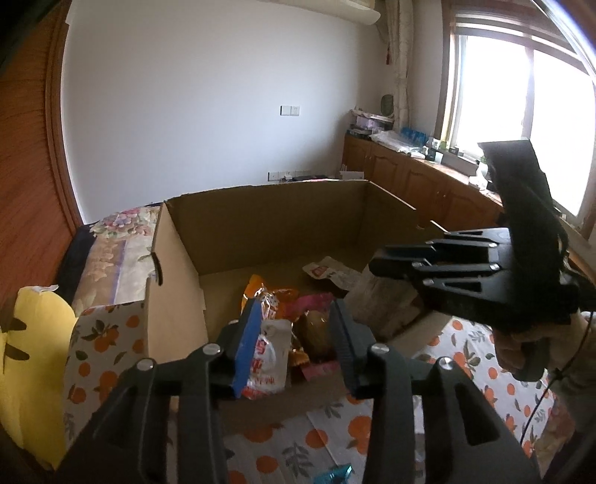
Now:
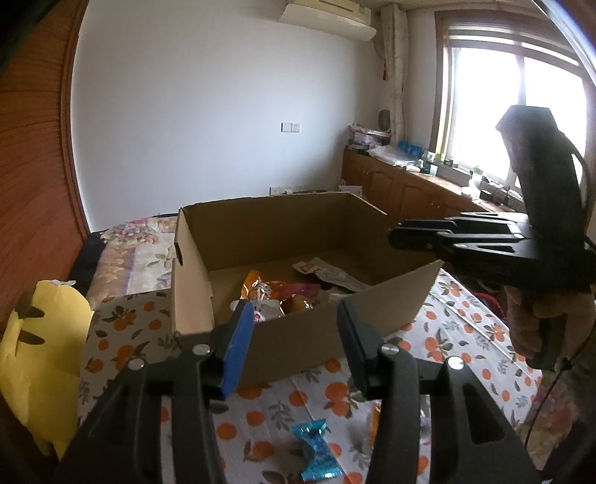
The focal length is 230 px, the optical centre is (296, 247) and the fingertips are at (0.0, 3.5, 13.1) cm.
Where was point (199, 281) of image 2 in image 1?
[187, 290]
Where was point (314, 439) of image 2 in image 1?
out of view
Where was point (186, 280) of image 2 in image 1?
[169, 293]
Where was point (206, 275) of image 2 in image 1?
[196, 281]
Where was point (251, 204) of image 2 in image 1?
[250, 194]
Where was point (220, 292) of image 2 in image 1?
[215, 305]
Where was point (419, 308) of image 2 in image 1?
[446, 319]
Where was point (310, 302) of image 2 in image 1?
[325, 317]
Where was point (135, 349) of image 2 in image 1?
[118, 376]
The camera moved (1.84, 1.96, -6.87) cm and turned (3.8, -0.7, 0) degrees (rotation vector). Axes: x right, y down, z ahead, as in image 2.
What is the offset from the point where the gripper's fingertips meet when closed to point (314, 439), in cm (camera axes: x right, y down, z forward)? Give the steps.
Same point in image 1: out of view, so can't triangulate
Depth by eye ≈ 15.7 cm
Right of the camera ≈ 1.7 cm
Down from the camera ≈ 17.9 cm
From the fingertips = (right, down, depth) - fingertips = (1.7, 17.9, 15.7) - (0.0, 3.5, 13.1) = (1.7, 14.4, 2.6) cm
Between the fingers? no
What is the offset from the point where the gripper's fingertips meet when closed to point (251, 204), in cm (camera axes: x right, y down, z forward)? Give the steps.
Same point in image 1: (250, 194)
Lens distortion: small
Without the rotation = (250, 194) rotated by (-3.8, 0.7, 0) degrees = (253, 210)
Parallax in y = 210 - 204 = 6 px, too small to triangulate
Depth by eye ≈ 35.5 cm
Right of the camera ≈ -7.0 cm
Down from the camera ≈ -6.8 cm
From the fingertips = (right, down, depth) - fingertips = (-7.0, -6.8, 35.5) - (0.0, 3.5, 13.1) = (-7.0, -10.3, 22.4) cm
Between the fingers? no
